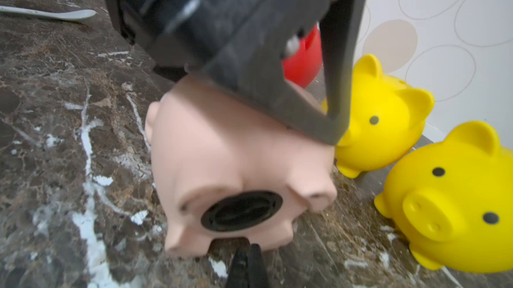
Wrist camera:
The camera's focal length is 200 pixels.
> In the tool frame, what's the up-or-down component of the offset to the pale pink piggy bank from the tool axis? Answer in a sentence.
Go 4.3 cm up.
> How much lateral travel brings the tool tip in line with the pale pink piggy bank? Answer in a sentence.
It's 0.3 cm left.
